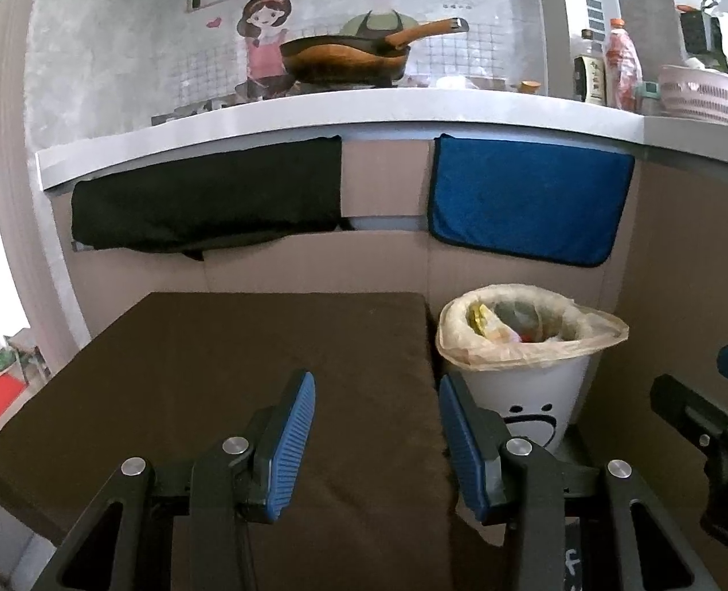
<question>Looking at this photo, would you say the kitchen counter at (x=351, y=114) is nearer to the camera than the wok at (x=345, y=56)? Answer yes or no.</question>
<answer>Yes.</answer>
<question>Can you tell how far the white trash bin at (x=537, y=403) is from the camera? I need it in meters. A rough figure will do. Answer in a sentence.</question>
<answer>In camera coordinates, the white trash bin at (x=537, y=403) has a depth of 0.41 meters.</answer>
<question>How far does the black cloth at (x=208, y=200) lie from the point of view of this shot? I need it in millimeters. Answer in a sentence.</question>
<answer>The estimated depth of the black cloth at (x=208, y=200) from the camera is 569 millimeters.</answer>
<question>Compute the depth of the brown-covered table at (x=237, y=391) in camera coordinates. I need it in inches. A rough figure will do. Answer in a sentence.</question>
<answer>The brown-covered table at (x=237, y=391) has a depth from the camera of 16 inches.</answer>
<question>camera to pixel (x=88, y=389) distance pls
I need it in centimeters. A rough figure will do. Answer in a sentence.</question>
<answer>The range from the camera to pixel (x=88, y=389) is 38 centimeters.</answer>
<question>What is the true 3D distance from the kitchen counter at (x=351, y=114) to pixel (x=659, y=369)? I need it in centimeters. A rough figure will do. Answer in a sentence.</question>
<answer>Going straight from the kitchen counter at (x=351, y=114) to pixel (x=659, y=369) covers 68 centimeters.</answer>
